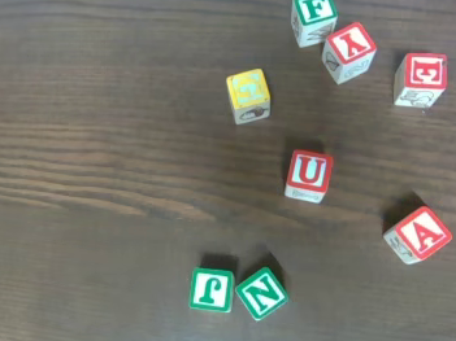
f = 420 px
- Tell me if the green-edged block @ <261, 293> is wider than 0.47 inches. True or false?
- True
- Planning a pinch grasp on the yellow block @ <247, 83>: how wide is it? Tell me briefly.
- About 1.1 inches across.
